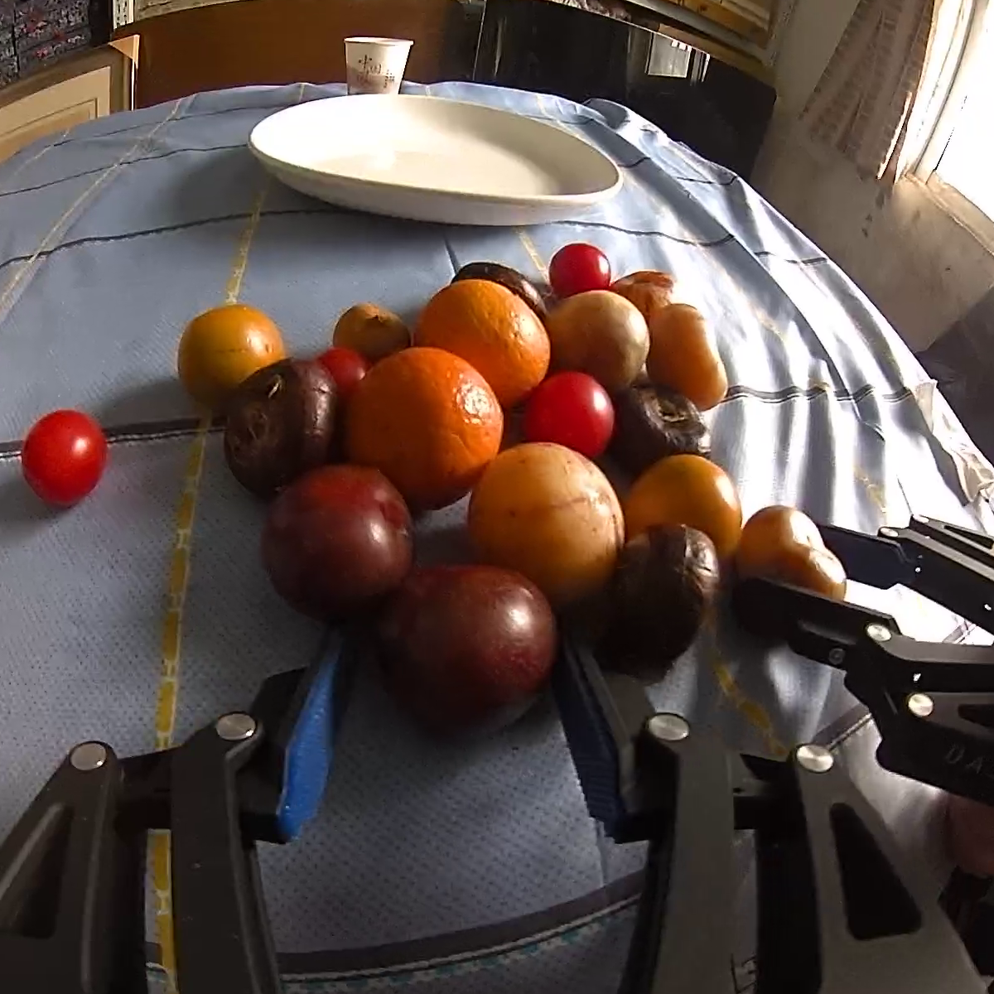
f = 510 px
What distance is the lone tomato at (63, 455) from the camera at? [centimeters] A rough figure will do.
Roughly 12 centimeters from the viewpoint.
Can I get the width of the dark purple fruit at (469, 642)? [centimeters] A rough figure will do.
About 4 centimeters, judging by the image.
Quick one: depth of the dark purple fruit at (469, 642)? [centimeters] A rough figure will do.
I'd estimate 10 centimeters.
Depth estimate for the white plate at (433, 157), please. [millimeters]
The depth is 324 millimeters.
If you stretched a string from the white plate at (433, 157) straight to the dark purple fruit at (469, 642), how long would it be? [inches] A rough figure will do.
Best guess: 15 inches.
